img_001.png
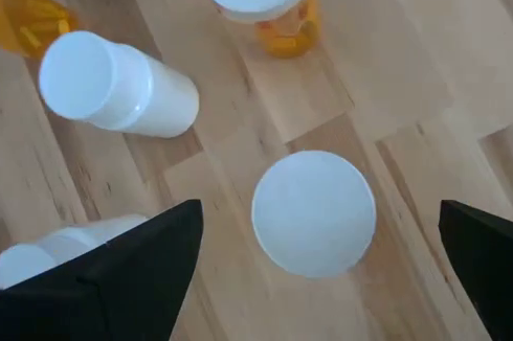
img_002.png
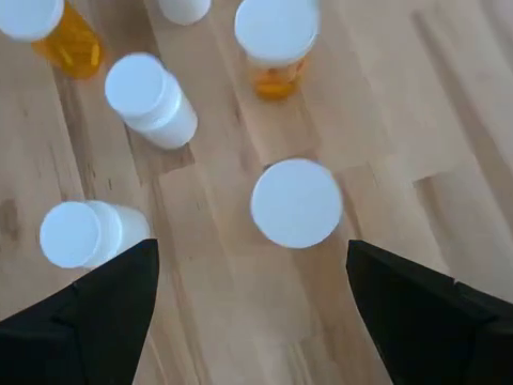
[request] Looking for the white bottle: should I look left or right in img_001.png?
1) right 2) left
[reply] 2) left
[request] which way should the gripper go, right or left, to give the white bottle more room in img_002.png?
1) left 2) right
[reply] 2) right
